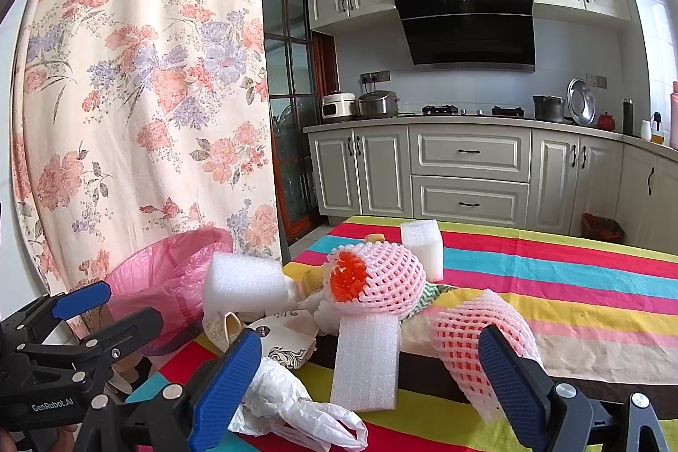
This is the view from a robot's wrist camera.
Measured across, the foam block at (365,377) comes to 0.052 m.
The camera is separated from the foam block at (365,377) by 0.221 m.
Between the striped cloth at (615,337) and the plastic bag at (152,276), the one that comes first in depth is the striped cloth.
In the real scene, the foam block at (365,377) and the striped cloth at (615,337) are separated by 0.292 m, point to point.
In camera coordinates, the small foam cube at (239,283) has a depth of 0.267 m.
